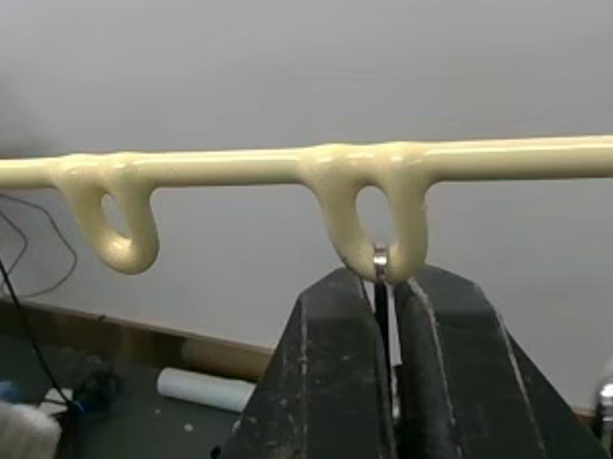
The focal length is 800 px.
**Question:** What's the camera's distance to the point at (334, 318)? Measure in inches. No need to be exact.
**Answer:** 3 inches.

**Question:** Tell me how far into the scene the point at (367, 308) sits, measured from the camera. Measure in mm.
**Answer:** 86 millimeters.

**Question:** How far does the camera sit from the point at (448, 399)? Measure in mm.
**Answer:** 71 millimeters.

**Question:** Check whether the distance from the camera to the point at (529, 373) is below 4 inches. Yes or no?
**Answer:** Yes.

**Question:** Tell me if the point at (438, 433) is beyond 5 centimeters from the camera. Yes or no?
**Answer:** Yes.

